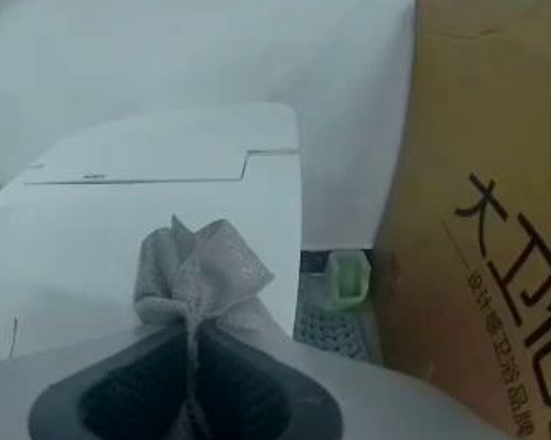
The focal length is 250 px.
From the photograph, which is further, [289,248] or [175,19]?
[175,19]

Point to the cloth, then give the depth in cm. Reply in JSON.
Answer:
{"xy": [196, 264], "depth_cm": 12.2}

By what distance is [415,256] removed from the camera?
0.48 metres

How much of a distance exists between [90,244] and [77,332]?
7.5cm

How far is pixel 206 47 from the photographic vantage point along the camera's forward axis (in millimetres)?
365

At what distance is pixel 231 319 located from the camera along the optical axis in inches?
4.78

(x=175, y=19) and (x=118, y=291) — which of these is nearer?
(x=118, y=291)

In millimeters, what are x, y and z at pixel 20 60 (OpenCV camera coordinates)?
(-551, -371, 303)

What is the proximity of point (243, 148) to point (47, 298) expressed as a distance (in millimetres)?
230

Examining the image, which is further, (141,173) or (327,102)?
(327,102)

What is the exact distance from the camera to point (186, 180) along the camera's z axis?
0.22 m

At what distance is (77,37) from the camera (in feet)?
1.01

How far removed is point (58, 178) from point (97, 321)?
0.23 m

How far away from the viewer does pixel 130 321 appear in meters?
0.12

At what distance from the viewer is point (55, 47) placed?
1.016 ft

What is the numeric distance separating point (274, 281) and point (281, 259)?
0.55 inches

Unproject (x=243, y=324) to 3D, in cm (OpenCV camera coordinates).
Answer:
(-1.4, 5.3, 12.4)

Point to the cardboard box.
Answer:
(536,186)

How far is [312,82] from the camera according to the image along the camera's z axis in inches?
16.59
